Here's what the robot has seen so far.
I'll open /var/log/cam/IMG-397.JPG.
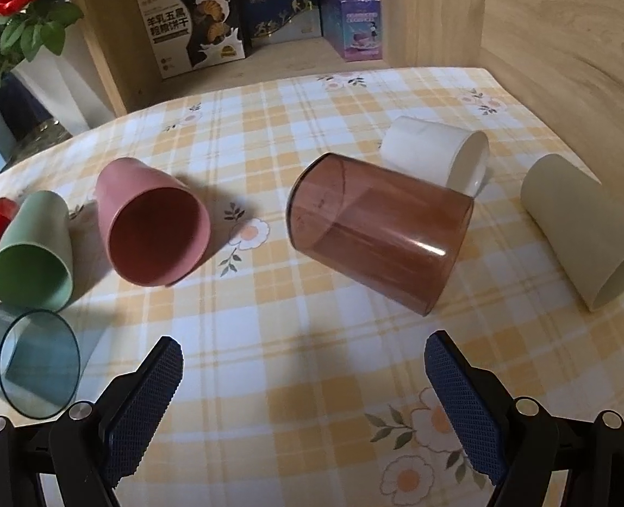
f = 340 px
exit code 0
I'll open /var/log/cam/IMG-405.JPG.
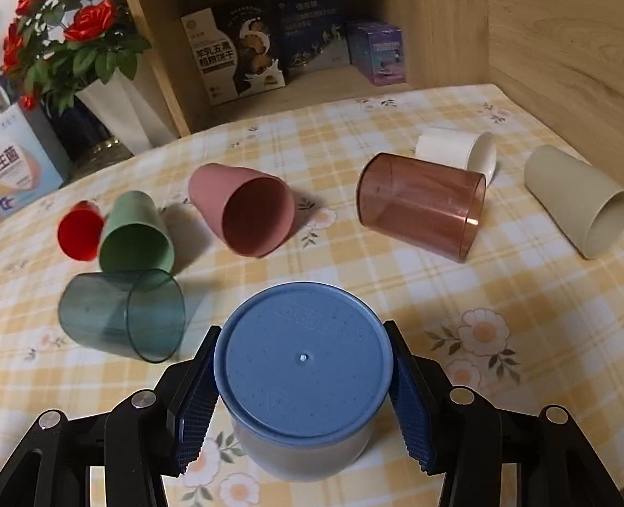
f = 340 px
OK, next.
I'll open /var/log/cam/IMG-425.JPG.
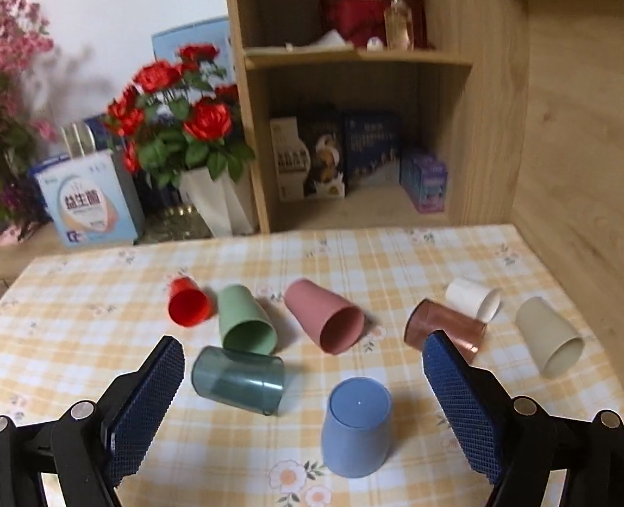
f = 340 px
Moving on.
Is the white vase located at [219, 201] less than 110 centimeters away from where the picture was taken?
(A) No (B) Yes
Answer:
(B)
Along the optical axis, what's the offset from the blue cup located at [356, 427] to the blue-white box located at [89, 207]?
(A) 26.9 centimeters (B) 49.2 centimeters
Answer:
(B)
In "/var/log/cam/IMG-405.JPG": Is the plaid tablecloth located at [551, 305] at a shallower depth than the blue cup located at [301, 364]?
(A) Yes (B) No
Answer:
(B)
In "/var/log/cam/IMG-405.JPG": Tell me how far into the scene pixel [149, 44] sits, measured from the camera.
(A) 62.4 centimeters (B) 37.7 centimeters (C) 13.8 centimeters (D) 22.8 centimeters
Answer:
(B)
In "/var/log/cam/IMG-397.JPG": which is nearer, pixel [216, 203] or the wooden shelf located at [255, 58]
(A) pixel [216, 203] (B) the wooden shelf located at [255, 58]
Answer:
(A)
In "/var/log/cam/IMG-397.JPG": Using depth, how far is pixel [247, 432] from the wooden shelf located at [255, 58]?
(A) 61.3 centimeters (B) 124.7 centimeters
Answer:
(A)
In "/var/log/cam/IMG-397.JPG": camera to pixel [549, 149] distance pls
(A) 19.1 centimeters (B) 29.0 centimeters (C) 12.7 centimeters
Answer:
(B)
